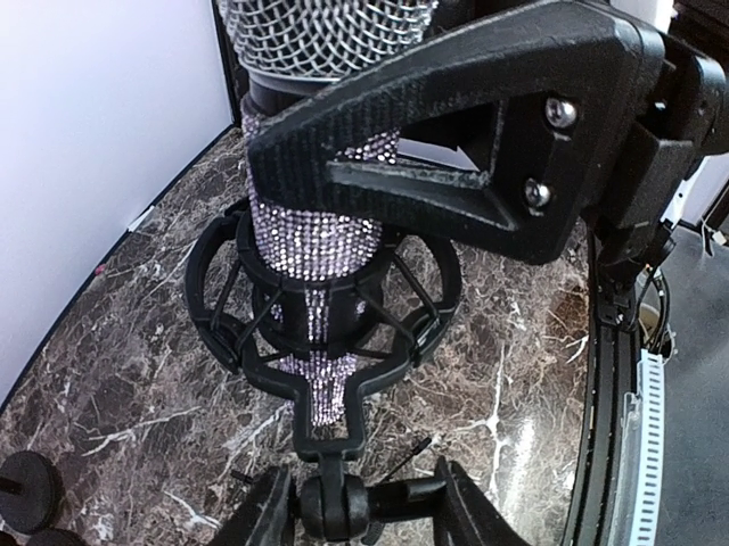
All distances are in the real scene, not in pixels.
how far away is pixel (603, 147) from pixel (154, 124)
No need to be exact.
~27 inches

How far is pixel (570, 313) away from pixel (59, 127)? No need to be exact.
~29 inches

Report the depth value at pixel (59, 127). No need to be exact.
~16 inches

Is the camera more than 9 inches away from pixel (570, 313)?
Yes

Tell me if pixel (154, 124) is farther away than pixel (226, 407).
Yes

